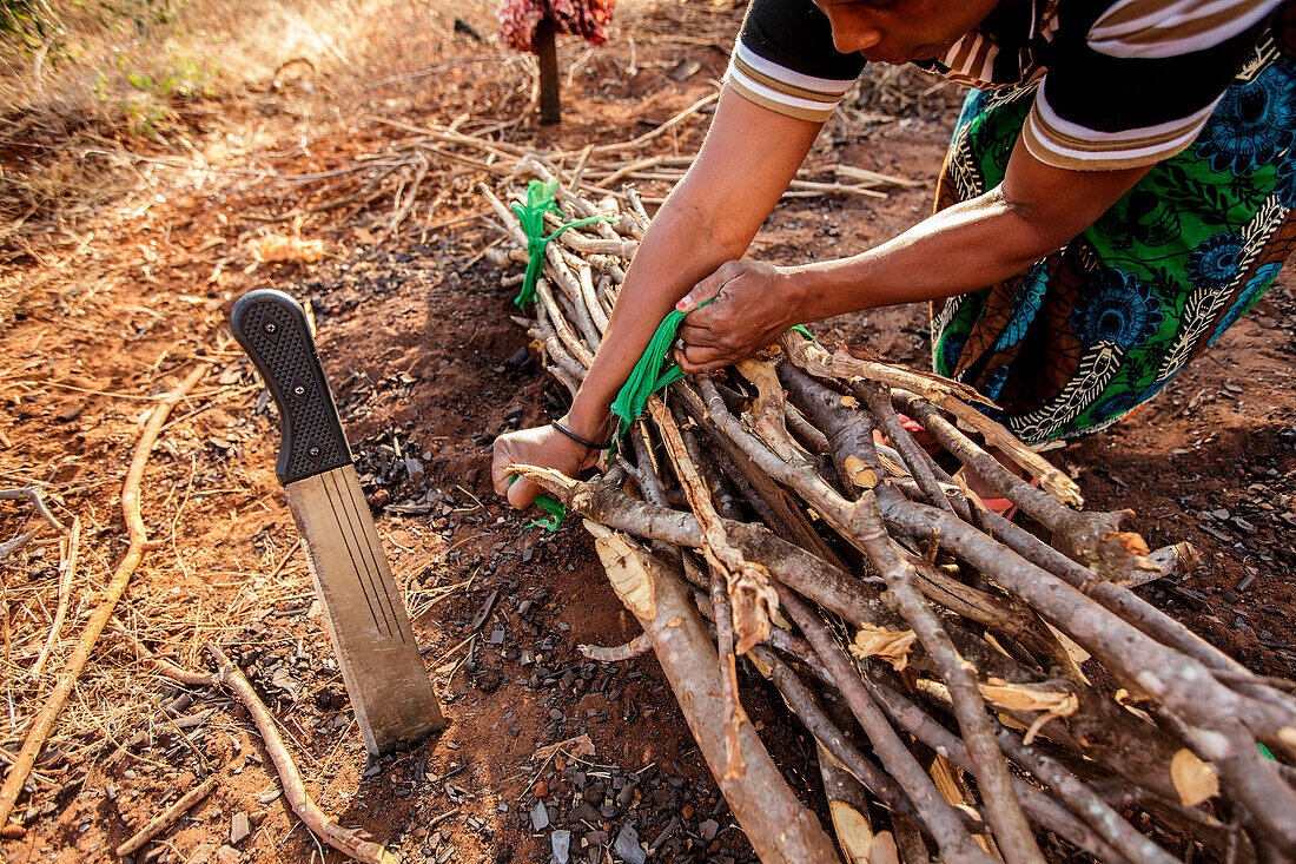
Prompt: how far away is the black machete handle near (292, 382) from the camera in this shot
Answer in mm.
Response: 549 millimeters

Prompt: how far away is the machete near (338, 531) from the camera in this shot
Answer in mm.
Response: 569 millimeters

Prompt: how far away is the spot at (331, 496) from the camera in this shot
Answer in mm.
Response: 566 millimeters

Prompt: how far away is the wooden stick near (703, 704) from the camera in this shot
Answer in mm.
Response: 500 millimeters

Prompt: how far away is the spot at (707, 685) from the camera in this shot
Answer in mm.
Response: 506 millimeters

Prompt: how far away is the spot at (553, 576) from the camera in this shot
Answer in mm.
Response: 717 millimeters

